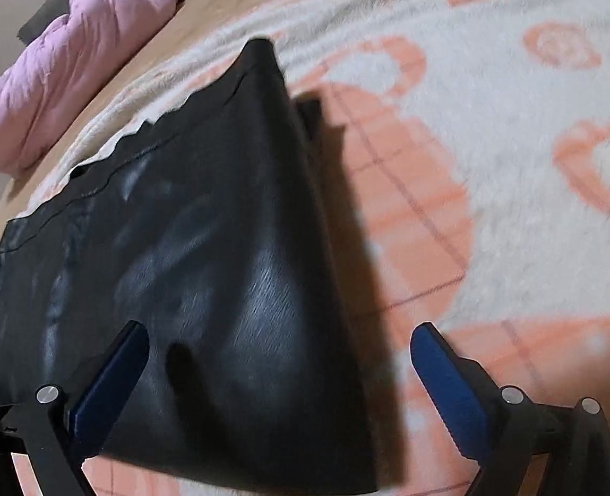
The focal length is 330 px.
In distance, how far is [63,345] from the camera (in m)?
0.170

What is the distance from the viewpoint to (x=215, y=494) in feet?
0.373

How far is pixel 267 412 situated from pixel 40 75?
1.000m

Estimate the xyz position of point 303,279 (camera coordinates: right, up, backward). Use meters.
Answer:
(-0.001, -0.011, -0.115)

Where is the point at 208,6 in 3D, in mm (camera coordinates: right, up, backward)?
(-237, 619, -643)

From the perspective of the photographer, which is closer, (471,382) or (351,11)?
(471,382)

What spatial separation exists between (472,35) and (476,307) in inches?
7.99

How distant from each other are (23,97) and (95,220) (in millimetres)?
823

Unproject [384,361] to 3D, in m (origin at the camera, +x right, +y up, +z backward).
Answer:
(0.032, -0.045, -0.123)

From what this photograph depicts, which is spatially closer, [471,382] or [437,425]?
[471,382]

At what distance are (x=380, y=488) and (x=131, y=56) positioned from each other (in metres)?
1.088

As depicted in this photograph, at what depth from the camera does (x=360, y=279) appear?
0.146 m

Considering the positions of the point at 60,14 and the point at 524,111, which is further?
the point at 60,14

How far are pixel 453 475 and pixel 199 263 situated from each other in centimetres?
13.7

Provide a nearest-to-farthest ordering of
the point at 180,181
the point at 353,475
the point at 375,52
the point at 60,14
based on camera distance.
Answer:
1. the point at 353,475
2. the point at 180,181
3. the point at 375,52
4. the point at 60,14

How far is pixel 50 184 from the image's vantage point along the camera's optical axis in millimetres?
456

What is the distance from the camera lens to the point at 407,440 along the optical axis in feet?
0.336

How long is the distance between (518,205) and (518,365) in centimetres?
6.9

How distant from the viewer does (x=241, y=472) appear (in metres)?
0.098

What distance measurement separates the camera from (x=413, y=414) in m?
0.107

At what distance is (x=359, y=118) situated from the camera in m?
0.195

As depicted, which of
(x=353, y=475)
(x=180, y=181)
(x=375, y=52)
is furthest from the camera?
(x=375, y=52)

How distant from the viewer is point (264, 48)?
0.608 feet
